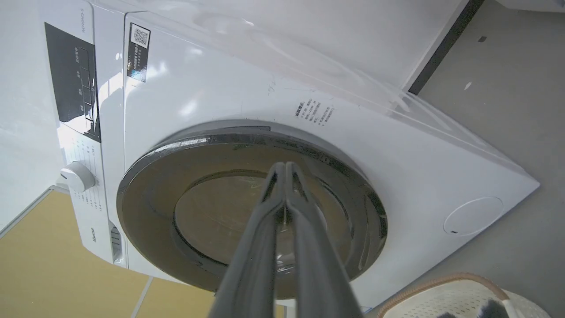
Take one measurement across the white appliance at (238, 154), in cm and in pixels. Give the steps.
Real span ≈ 81.9 cm
Edges: (58, 111), (499, 217)
Apparent span = √((499 - 58)² + (217 - 111)²) = 454 px
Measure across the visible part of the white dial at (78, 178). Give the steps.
Real span ≈ 5.2 cm
Edges: (69, 163), (86, 189)
Apparent span = √((86 - 69)² + (189 - 163)²) = 31 px
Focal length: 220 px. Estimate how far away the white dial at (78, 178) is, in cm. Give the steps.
Depth = focal length × real span / apparent span = 220 × 5.2 / 31 = 36.9 cm
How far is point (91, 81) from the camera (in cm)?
28.7
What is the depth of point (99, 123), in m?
0.323
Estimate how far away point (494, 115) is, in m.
0.514
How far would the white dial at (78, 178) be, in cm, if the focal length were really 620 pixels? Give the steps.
Depth = focal length × real span / apparent span = 620 × 5.2 / 31 = 104.0 cm
